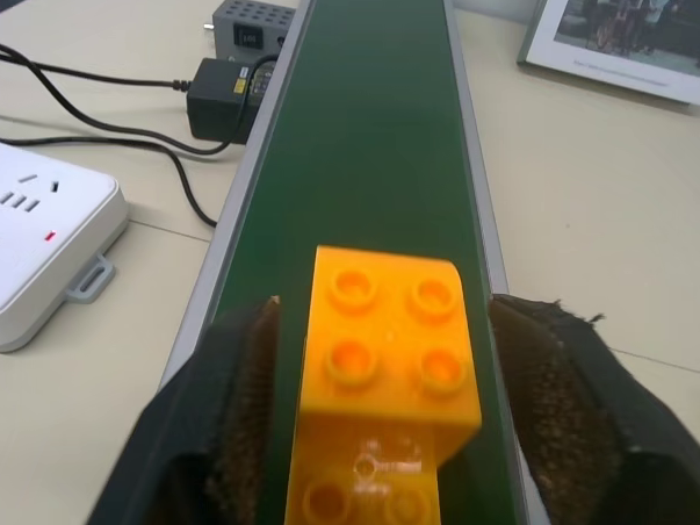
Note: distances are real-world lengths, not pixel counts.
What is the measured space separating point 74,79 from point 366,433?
1.103ft

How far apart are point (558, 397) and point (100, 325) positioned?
18.7cm

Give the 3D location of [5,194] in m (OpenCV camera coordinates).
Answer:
(-0.154, -0.030, 0.201)

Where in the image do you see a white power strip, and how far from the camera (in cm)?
(22, 256), 18.1 cm

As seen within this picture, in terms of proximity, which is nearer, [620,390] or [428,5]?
[620,390]

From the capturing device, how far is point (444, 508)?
0.336ft

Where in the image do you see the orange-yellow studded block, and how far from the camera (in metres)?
[388,360], 0.090 metres

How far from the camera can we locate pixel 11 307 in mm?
169

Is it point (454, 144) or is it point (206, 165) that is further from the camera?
point (206, 165)

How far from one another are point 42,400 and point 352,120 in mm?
167

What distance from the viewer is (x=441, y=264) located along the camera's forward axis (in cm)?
10.5

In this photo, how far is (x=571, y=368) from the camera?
7.1 centimetres

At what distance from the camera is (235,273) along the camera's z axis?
13.8 cm

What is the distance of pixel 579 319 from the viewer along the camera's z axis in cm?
8.2

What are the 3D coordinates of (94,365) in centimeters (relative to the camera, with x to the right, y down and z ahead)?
(-10.4, 4.2, 18.4)

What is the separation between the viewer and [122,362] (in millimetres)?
187

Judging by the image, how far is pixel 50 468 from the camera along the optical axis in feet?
0.52

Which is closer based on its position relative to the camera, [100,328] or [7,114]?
[100,328]

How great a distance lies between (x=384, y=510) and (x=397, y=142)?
0.475ft
